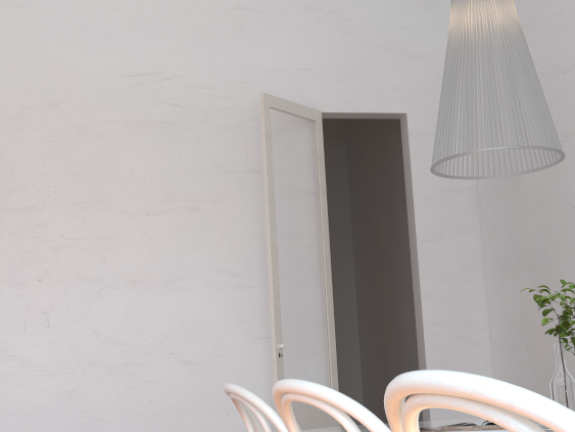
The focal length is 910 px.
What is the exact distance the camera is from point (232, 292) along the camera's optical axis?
4.17 m

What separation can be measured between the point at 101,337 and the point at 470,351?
5.71ft

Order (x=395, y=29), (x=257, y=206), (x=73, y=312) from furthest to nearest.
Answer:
(x=395, y=29)
(x=257, y=206)
(x=73, y=312)

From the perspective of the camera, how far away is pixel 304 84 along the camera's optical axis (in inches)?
175

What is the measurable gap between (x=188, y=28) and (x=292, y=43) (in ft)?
1.69

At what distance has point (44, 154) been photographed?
4106 mm

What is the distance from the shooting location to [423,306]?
14.3 feet

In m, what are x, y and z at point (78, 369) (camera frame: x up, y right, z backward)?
(-0.68, -0.92, -3.96)

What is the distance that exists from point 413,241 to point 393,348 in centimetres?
151

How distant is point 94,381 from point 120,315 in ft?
1.02

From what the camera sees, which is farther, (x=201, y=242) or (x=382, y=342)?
(x=382, y=342)

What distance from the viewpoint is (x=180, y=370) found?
405 cm

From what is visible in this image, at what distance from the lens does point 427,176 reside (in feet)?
14.7

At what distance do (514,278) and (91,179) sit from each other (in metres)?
1.98

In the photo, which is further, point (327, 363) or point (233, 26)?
point (233, 26)

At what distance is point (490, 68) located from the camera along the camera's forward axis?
7.13ft

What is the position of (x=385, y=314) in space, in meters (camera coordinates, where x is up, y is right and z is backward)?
(-0.64, 0.64, -5.93)

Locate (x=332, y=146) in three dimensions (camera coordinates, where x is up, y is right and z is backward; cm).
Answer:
(52, 33, -676)

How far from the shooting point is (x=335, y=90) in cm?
446

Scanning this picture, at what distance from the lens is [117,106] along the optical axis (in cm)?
422

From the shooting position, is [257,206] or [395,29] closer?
[257,206]

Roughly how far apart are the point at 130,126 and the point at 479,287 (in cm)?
185

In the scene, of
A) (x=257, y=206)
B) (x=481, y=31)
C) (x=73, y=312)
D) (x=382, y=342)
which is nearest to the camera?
(x=481, y=31)
